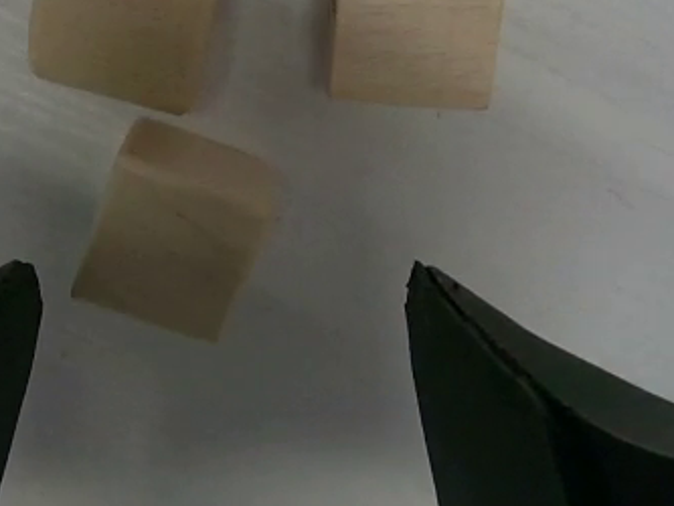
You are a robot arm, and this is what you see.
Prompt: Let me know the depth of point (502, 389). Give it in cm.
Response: 10.0 centimeters

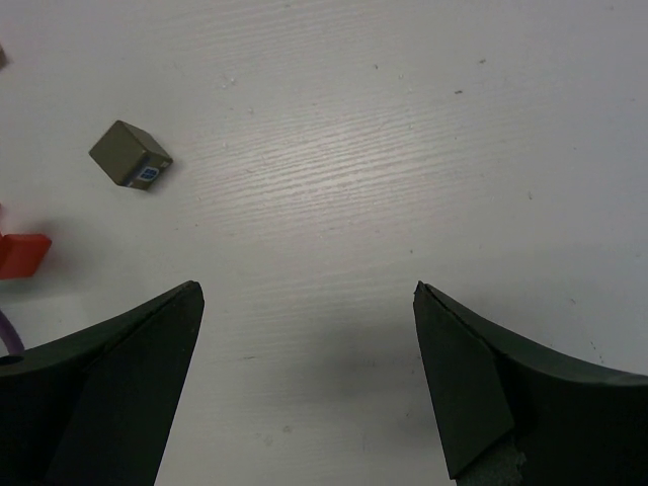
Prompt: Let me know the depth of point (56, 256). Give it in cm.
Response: 27.6 centimeters

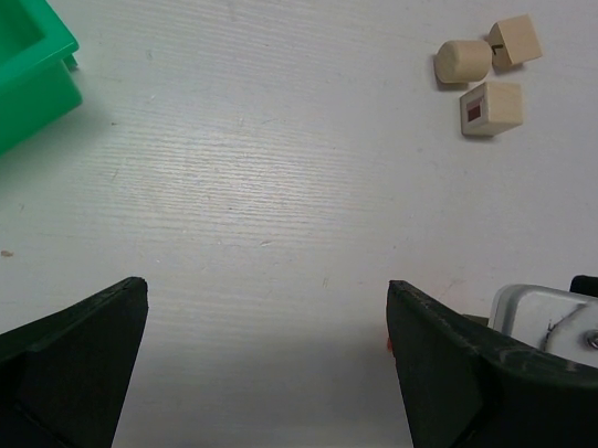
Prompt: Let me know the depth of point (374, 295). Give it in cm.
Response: 30.6 centimeters

